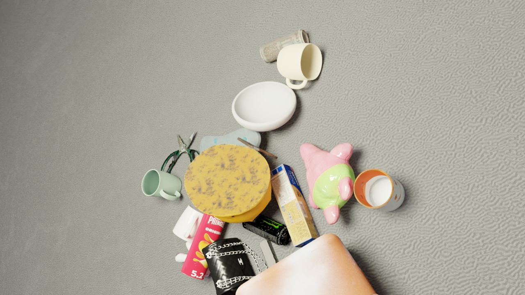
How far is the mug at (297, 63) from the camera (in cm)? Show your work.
Edge pixels: (299, 43), (299, 89)
Physical span ≈ 12.4 cm
Apparent span = 89 - 43 = 46 px
Focal length ≈ 380 px
Depth = focal length * physical span / apparent span = 380 * 12.4 / 46 = 102.4 cm
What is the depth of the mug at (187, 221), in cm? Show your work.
Edge pixels: (194, 209), (180, 238)
Physical span ≈ 9.5 cm
Apparent span = sqrt((194 - 180)^2 + (238 - 209)^2) = 32 px
Depth = focal length * physical span / apparent span = 380 * 9.5 / 32 = 112.8 cm
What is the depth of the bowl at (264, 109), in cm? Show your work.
Edge pixels: (231, 105), (296, 105)
Physical span ≈ 17.8 cm
Apparent span = 296 - 231 = 65 px
Depth = focal length * physical span / apparent span = 380 * 17.8 / 65 = 104.1 cm
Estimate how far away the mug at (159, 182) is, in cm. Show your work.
Edge pixels: (141, 180), (181, 188)
Physical span ≈ 12.7 cm
Apparent span = sqrt((181 - 141)^2 + (188 - 180)^2) = 41 px
Depth = focal length * physical span / apparent span = 380 * 12.7 / 41 = 117.7 cm
